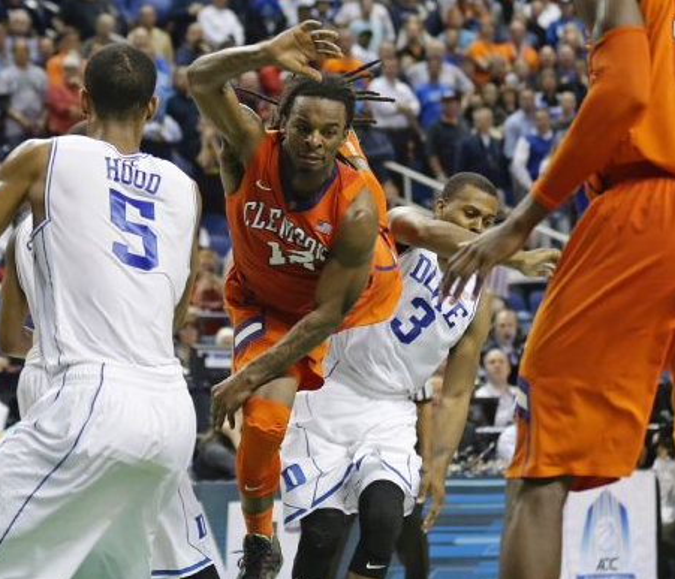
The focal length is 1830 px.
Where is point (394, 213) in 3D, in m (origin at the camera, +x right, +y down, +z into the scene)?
(0.23, -0.31, 7.31)

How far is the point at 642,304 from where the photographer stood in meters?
4.67

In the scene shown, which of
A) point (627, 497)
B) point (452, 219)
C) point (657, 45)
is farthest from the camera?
point (627, 497)

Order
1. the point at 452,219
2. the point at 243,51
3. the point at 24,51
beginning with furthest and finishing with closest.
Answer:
1. the point at 24,51
2. the point at 452,219
3. the point at 243,51

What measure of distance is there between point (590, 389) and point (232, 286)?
8.39ft

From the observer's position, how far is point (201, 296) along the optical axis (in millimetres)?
16087

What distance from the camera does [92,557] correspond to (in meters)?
5.36

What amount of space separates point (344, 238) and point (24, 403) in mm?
1262

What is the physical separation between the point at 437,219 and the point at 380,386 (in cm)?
76

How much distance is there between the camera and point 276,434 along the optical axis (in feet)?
21.8

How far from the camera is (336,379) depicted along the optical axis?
773 centimetres

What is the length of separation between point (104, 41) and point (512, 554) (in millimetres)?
14046

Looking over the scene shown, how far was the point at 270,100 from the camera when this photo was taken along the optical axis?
6912 millimetres

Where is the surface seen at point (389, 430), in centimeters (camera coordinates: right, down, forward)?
(22, 59, 761)

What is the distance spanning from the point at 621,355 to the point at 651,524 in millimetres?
9133

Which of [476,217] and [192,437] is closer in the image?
[192,437]

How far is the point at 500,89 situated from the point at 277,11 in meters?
3.04

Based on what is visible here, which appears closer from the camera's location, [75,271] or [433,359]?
[75,271]

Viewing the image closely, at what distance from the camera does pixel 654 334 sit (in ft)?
15.4

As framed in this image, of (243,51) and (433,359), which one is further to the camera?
(433,359)

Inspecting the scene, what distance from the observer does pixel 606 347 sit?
4653 mm

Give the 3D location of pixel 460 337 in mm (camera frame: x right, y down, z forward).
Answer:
(554, 216, 8232)

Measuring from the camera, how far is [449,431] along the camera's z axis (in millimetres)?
8149
